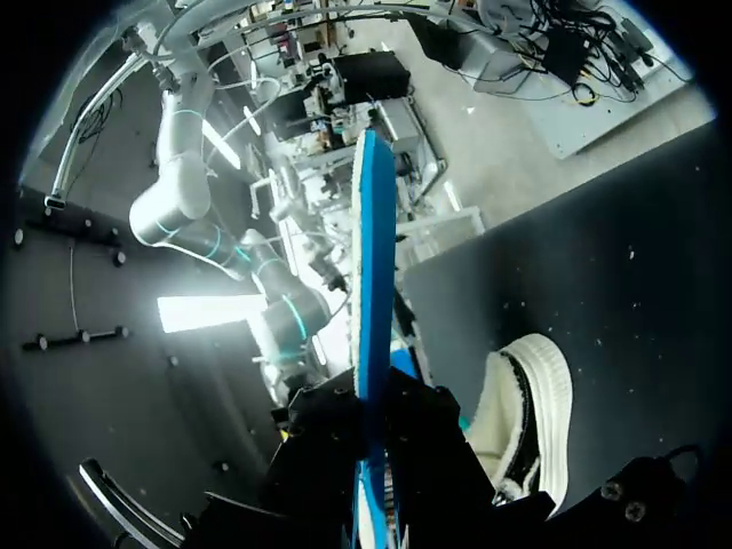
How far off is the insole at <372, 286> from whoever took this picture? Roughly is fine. about 8 centimetres
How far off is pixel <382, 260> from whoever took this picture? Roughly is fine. about 8 centimetres
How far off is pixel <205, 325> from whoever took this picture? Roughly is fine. about 188 centimetres
